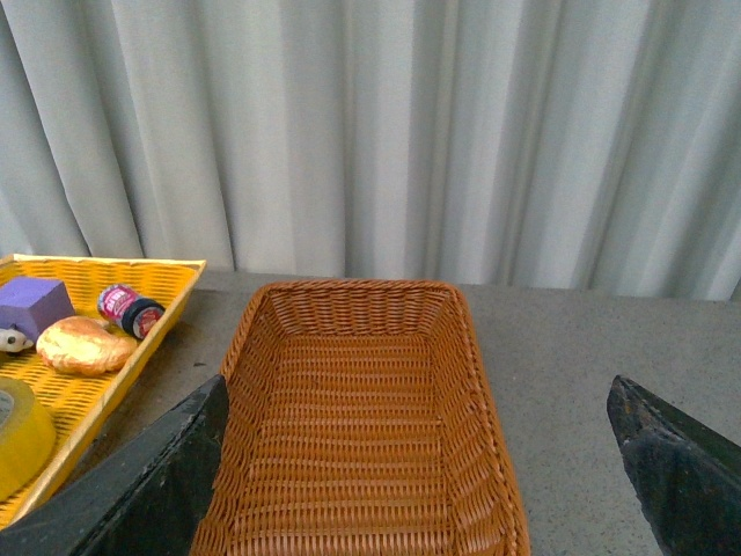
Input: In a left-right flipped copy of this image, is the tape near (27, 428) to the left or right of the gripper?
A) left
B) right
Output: B
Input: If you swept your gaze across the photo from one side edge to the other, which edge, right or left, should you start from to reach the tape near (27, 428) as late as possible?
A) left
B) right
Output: B
